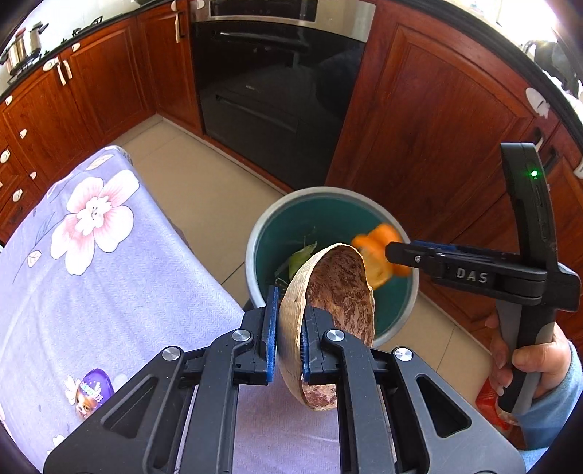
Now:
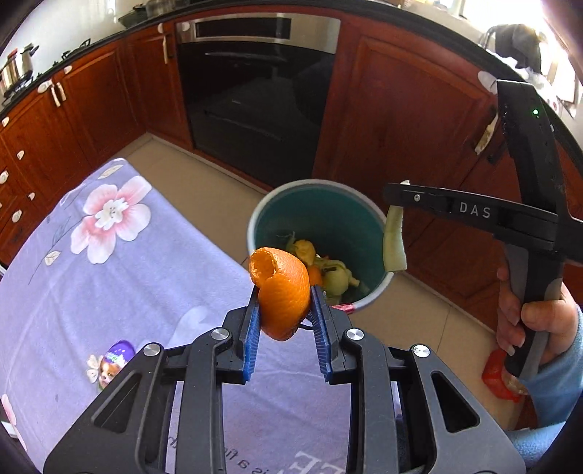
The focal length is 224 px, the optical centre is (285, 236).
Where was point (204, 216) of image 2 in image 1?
[208, 207]
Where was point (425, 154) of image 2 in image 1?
[457, 169]
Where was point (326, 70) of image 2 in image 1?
[352, 62]
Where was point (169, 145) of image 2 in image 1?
[178, 128]
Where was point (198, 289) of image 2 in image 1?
[180, 326]
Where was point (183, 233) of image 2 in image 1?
[167, 251]
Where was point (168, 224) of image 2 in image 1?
[151, 236]
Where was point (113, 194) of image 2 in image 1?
[97, 190]
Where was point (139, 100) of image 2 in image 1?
[150, 80]
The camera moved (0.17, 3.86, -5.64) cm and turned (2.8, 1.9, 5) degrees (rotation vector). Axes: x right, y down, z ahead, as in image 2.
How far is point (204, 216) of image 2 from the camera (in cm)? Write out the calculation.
In image 1: (208, 207)
Lens distortion: small
With the camera's turn undone = (208, 207) rotated by (-2.8, -1.9, -5) degrees = (198, 225)
Shift in y = 225 - 216 = 9 px, too small to triangulate
Estimated depth: about 85.9 cm
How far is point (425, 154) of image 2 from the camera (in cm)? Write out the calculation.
In image 1: (457, 169)
Lens distortion: too large to triangulate
Estimated depth: about 39.4 cm
